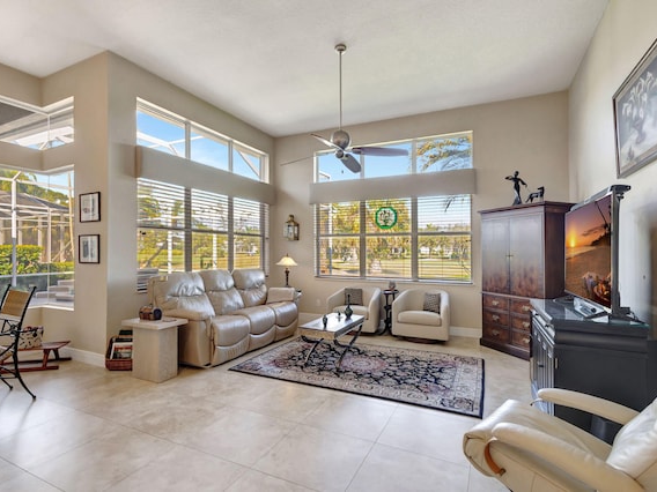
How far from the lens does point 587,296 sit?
274cm

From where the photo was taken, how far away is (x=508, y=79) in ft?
15.5

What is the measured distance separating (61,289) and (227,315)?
7.42 ft

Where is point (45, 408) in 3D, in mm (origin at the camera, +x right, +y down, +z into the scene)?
(-2417, 1389, 2973)

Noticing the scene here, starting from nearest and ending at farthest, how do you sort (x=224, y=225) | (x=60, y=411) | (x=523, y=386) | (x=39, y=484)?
(x=39, y=484) < (x=60, y=411) < (x=523, y=386) < (x=224, y=225)

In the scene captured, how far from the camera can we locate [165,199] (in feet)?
16.0

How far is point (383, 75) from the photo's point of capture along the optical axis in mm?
4602

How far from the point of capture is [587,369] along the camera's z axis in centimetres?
231

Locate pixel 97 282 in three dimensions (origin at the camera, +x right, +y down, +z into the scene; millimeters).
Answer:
(-2740, 433, 4136)

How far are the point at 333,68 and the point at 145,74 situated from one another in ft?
8.01

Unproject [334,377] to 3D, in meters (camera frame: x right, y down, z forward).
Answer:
(0.07, 1.40, 3.75)

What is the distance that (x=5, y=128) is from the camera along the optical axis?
14.5ft

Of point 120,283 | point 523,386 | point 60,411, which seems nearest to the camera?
point 60,411

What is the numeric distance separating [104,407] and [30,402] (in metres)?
0.70

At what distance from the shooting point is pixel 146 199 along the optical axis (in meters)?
4.60

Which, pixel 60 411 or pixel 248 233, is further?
pixel 248 233

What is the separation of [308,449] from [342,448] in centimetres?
24

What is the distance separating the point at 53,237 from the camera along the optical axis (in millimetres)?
4700

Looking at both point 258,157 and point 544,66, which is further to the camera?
point 258,157

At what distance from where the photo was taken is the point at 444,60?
4.26 metres

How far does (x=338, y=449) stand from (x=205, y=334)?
226 cm

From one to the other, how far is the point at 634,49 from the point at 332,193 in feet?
14.6

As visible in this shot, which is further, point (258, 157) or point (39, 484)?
point (258, 157)
